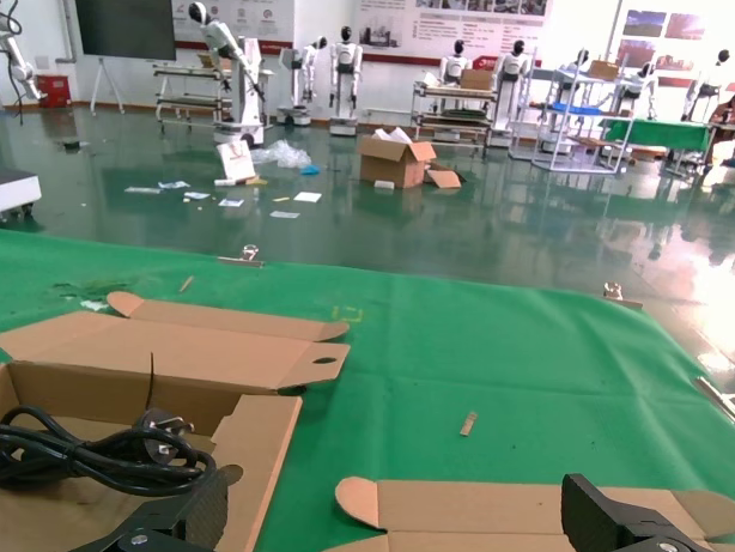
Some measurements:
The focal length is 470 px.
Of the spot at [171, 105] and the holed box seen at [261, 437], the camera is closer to the holed box seen at [261, 437].
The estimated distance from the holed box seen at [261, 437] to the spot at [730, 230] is 4.64m.
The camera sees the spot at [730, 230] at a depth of 3.80m.
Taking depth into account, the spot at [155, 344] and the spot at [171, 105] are 6.18m apart.
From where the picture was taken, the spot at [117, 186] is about 3.70m away.
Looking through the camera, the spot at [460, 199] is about 4.02m away.
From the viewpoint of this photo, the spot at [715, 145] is 5.01m away.
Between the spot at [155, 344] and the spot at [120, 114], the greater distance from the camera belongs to the spot at [120, 114].
